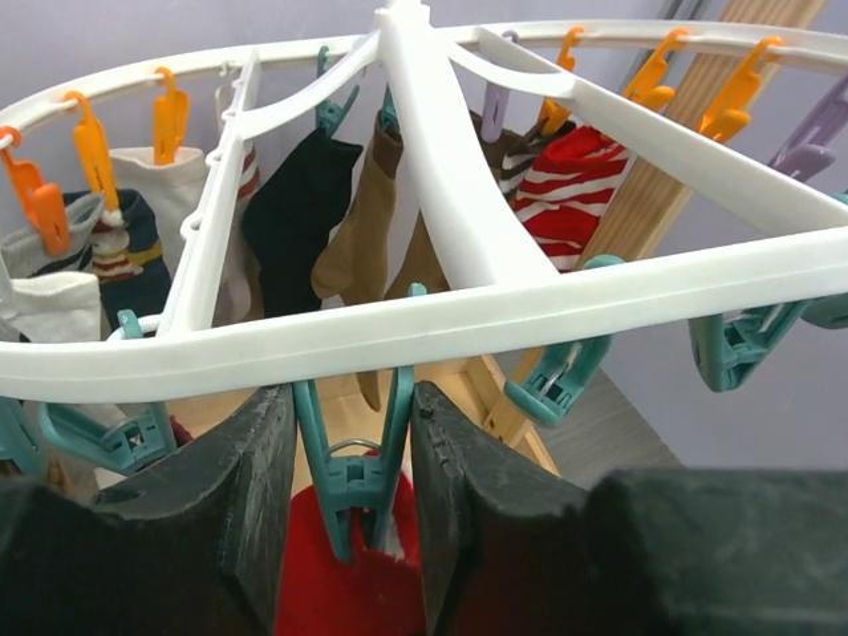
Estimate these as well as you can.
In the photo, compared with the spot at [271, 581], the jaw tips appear higher.
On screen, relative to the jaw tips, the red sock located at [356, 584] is lower.
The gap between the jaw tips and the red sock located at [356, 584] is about 2.1 in.
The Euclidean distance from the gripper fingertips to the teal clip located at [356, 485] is 0.9 in.
